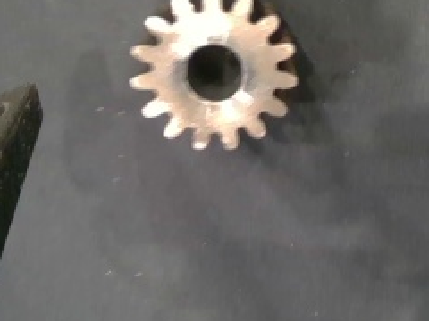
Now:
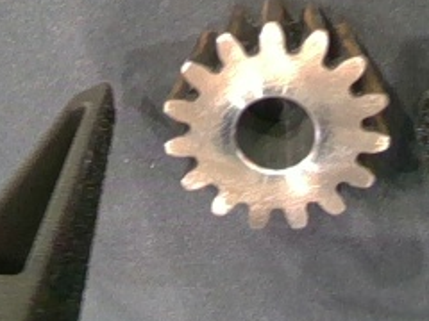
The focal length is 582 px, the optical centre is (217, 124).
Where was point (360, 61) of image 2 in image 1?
[274, 19]
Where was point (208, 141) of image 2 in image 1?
[165, 77]
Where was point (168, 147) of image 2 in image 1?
[135, 81]
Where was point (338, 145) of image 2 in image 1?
[260, 82]
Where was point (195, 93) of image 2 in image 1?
[157, 40]
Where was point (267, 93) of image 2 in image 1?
[208, 41]
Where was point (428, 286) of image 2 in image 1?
[339, 220]
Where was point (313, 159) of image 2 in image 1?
[242, 93]
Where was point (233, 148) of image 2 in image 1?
[183, 84]
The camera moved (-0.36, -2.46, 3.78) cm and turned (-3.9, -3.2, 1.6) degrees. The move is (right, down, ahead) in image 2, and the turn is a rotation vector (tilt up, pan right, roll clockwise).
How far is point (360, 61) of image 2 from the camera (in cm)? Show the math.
Same point in image 1: (274, 19)
Lens distortion: small
Without the rotation = (274, 19) rotated by (3.9, 3.2, -1.6) degrees = (305, -25)
Parallax in y = -25 − 61 = -86 px
Pixels from centre = -25 − 124 = -149 px
Depth = (focal length × move down − pixels from centre × move ahead) ÷ parallax = (582 × (-2.46) − (-149) × 3.78) ÷ (-86) = (-1431.72 − (-563.22)) ÷ (-86) = -868.5 ÷ (-86) = 10.1 cm
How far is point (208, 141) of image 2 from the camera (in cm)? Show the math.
Same point in image 1: (165, 77)
Lens distortion: small
Without the rotation = (165, 77) rotated by (3.9, 3.2, -1.6) degrees = (196, 38)
Parallax in y = 38 − 141 = -103 px
Pixels from centre = 38 − 124 = -86 px
Depth = (focal length × move down − pixels from centre × move ahead) ÷ parallax = (582 × (-2.46) − (-86) × 3.78) ÷ (-103) = (-1431.72 − (-325.08)) ÷ (-103) = -1106.64 ÷ (-103) = 10.7 cm
